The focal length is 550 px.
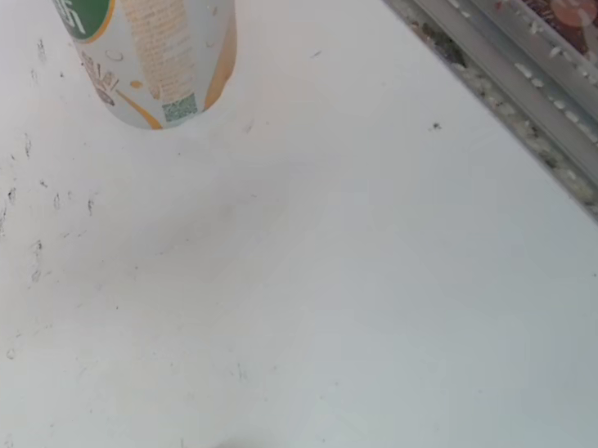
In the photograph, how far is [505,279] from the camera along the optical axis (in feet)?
0.783

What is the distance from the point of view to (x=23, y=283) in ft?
0.726

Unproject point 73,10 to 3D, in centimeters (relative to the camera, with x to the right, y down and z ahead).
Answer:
(-7.2, -6.6, 17.0)

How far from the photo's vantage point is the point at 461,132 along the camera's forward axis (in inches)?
10.07

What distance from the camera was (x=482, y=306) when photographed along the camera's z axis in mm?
235

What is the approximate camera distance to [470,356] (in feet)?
0.751

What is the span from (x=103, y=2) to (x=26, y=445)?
0.162 m

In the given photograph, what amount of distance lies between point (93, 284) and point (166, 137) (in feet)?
0.232

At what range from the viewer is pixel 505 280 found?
0.238 m

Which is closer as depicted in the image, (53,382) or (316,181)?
(53,382)

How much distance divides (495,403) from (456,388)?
1.2 centimetres

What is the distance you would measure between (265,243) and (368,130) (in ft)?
0.201

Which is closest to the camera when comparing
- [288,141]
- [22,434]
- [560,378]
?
[22,434]

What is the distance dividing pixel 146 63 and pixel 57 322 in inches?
4.23

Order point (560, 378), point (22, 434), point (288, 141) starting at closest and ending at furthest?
point (22, 434) < point (560, 378) < point (288, 141)

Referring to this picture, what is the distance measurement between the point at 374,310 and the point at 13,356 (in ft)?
0.483

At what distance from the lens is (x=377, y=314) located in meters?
0.231

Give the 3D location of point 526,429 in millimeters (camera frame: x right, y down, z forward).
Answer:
(71, 66, 223)

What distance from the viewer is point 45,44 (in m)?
0.259

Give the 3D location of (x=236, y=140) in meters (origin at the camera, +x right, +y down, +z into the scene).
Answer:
(-0.028, -0.034, 0.249)

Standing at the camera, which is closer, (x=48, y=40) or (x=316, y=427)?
(x=316, y=427)

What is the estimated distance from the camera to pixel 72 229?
0.231 meters

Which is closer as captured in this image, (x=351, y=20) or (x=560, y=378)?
(x=560, y=378)
